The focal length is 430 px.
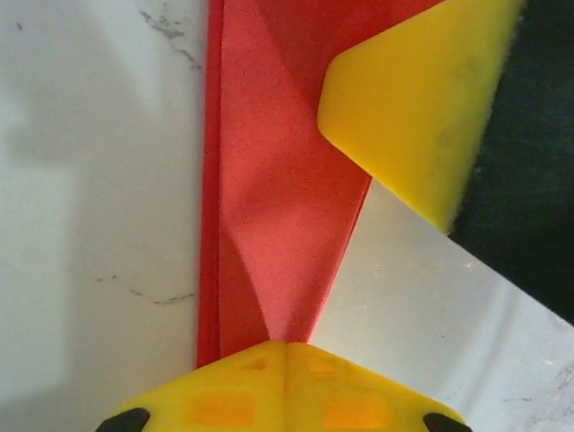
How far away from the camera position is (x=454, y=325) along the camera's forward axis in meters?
0.14

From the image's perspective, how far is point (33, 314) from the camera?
2.52 inches

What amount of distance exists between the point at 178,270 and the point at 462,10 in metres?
0.06

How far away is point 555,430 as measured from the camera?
20.2 centimetres

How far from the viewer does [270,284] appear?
0.09 meters

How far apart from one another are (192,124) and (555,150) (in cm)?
5.5

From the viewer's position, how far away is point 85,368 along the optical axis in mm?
69

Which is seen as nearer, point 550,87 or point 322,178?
point 550,87

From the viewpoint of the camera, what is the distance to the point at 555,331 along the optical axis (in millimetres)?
184

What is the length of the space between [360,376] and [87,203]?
5.3cm

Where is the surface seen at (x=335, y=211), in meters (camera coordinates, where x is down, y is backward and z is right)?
(-0.001, -0.095, 0.011)

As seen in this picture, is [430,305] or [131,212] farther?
[430,305]

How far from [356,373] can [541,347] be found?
0.14 m

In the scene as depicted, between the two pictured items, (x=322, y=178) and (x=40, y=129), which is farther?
(x=322, y=178)

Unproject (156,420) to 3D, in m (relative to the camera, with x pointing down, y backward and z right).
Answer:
(0.029, -0.059, -0.018)

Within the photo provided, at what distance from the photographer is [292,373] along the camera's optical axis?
74mm

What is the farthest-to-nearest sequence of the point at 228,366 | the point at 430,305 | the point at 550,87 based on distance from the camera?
the point at 430,305
the point at 228,366
the point at 550,87

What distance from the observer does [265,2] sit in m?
0.08

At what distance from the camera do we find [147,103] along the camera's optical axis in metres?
0.07

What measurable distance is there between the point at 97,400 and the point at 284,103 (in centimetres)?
6.3

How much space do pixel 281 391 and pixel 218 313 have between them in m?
0.02

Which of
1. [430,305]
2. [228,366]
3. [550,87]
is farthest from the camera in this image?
[430,305]

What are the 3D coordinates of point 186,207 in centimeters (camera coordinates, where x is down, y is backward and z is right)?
(-0.1, -7.6, -1.8)
